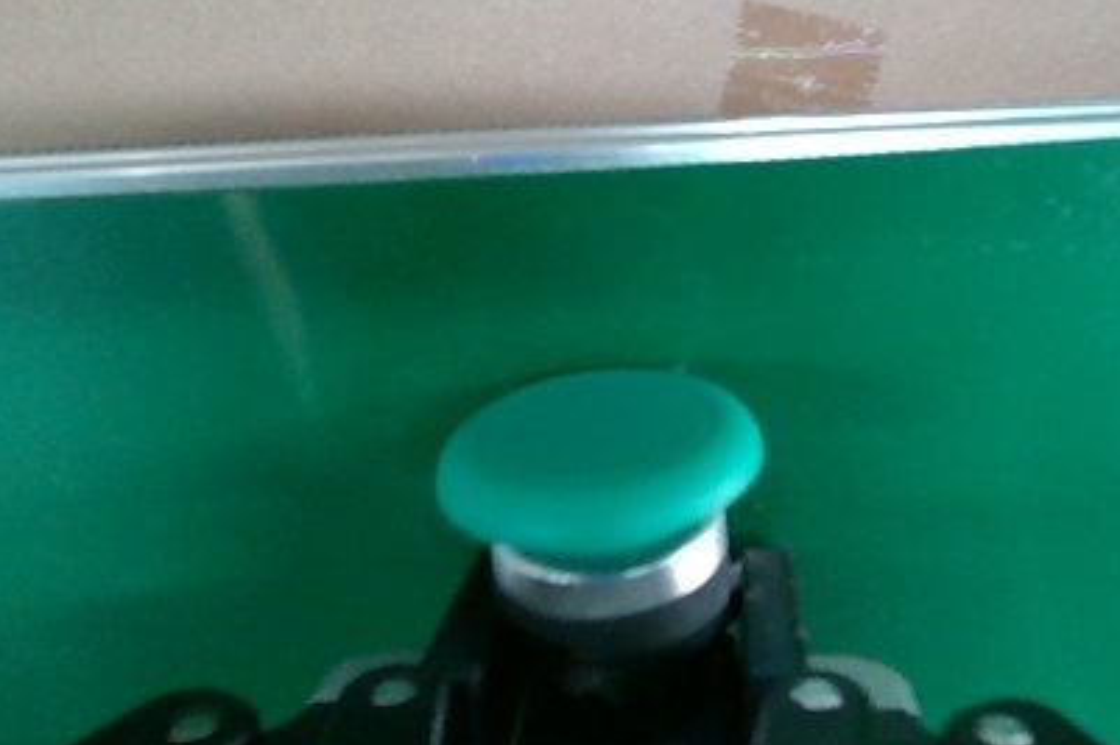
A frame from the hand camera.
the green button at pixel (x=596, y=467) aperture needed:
0.039 m
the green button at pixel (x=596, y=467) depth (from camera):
0.131 m
